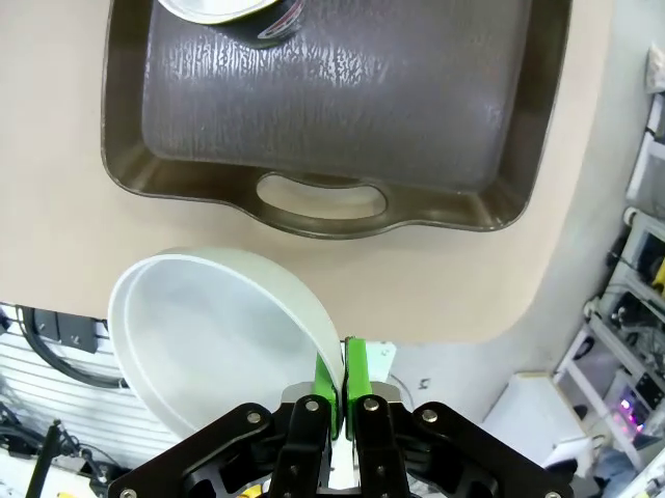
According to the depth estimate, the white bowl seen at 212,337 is 16 cm from the camera.
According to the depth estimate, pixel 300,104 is 22 cm from the camera.
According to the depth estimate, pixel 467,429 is 9 cm from the camera.
